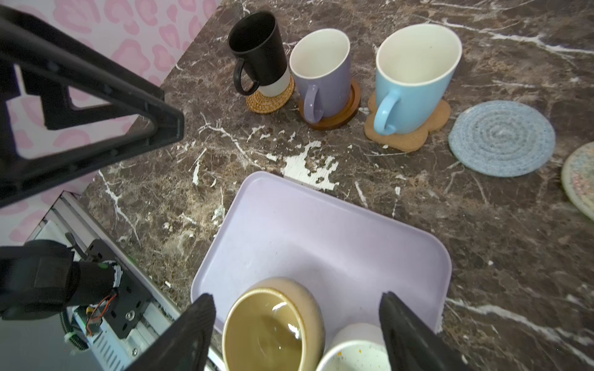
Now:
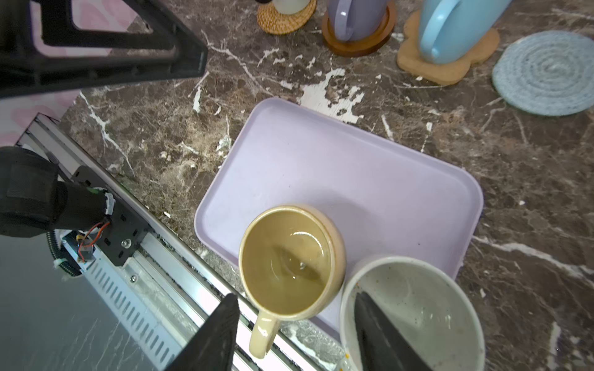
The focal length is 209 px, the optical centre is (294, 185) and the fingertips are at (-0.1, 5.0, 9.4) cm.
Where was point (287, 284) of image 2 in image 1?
[275, 356]
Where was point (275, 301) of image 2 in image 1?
out of view
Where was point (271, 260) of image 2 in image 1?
[256, 334]
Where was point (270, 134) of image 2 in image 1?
[258, 205]
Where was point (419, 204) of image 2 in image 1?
[394, 268]
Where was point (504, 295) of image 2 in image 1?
[486, 363]
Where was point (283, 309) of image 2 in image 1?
out of view
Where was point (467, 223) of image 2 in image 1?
[439, 286]
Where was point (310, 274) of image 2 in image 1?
[295, 345]
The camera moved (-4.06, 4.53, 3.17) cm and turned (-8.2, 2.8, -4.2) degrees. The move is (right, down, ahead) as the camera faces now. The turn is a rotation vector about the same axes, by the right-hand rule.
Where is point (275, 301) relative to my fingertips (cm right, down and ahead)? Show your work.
Same point in image 1: out of view, so can't triangulate
Depth by eye ≈ 18.5 cm
Right of the camera ≈ -1.7 cm
Down from the camera ≈ 9.6 cm
From the fingertips = (right, down, depth) − fingertips = (-1.7, 9.6, 18.5) − (-0.1, 5.0, 9.4) = (-1.6, 4.6, 9.1) cm
If I closed now, would that point be between the fingertips? no
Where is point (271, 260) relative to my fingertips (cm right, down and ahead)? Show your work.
Same point in image 1: (256, 334)
Lens distortion: small, but non-square pixels can throw off triangulation
Depth by eye ≈ 22.1 cm
Right of the camera ≈ -2.5 cm
Down from the camera ≈ 7.5 cm
From the fingertips = (right, down, depth) − fingertips = (-2.5, 7.5, 22.1) − (-0.1, 5.0, 9.4) = (-2.4, 2.5, 12.7) cm
If I closed now, would that point be between the fingertips? no
